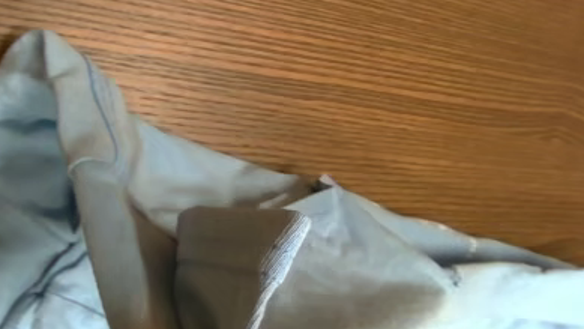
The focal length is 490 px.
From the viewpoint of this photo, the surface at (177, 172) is 23.8 cm away.
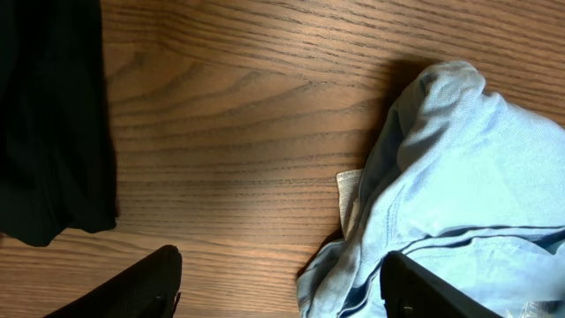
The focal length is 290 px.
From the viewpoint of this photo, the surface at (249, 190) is 19.1 cm away.
